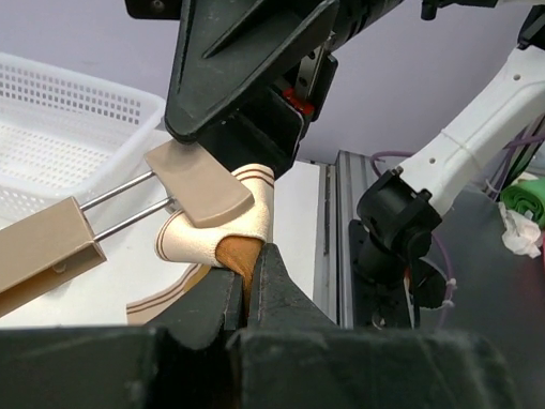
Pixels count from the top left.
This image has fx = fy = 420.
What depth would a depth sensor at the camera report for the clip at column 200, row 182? 136 mm
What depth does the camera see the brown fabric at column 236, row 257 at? 115 mm
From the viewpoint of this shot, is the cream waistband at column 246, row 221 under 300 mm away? yes
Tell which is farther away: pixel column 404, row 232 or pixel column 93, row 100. pixel column 93, row 100
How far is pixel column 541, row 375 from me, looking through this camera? 481 mm
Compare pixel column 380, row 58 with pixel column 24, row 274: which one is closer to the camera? pixel column 24, row 274
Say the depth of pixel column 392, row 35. 656 mm
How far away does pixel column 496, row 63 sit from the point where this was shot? 665 mm
